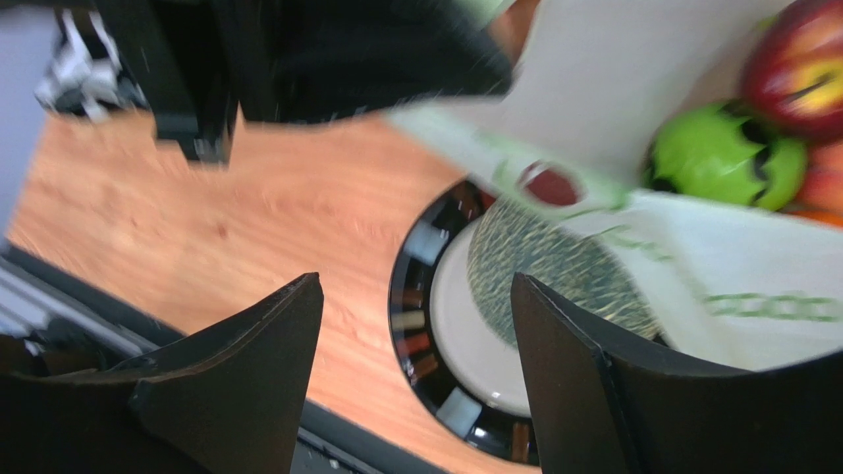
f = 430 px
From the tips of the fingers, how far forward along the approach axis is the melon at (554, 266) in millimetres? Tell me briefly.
Around 42 mm forward.

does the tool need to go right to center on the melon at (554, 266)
Yes

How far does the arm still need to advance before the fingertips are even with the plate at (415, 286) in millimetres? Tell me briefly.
Approx. 107 mm.

